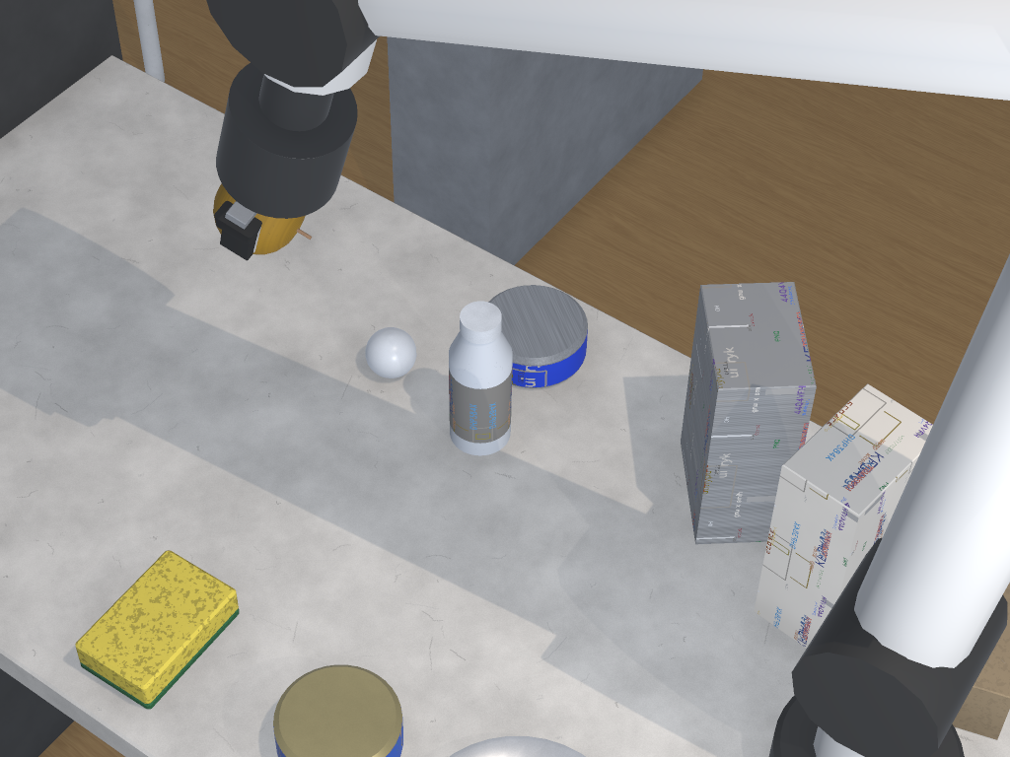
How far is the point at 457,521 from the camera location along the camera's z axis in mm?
1427

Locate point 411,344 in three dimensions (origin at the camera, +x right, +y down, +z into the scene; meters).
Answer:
(-0.072, -0.026, 1.499)

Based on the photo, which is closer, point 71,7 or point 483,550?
point 483,550

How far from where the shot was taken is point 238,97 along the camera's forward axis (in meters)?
1.143

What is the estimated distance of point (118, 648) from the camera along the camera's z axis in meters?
1.318

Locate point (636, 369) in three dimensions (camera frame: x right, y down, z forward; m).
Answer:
(0.103, -0.007, 1.527)

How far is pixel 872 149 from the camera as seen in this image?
294.7cm

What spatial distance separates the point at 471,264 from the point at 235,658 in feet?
1.362

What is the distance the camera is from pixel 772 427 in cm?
131.8

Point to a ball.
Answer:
[391, 352]

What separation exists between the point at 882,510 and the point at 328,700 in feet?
1.259

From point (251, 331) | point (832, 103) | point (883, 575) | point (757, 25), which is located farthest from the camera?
point (832, 103)

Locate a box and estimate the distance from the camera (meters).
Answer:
[744,407], 1.300 meters

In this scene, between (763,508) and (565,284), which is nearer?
(763,508)

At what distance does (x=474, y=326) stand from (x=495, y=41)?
43.0 centimetres

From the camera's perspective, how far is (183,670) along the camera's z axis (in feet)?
4.382

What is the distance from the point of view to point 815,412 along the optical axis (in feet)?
8.543

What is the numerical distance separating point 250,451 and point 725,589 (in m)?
0.371

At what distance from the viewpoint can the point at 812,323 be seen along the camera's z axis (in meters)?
2.710
